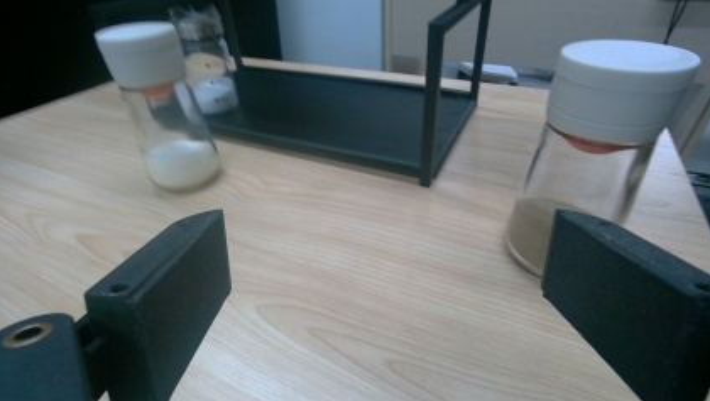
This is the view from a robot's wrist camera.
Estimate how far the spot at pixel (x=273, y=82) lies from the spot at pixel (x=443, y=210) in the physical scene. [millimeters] 388
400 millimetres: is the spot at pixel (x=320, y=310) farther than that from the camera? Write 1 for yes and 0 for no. 0
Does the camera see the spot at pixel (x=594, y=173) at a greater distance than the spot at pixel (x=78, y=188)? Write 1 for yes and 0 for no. 0
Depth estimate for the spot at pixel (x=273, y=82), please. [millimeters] 583
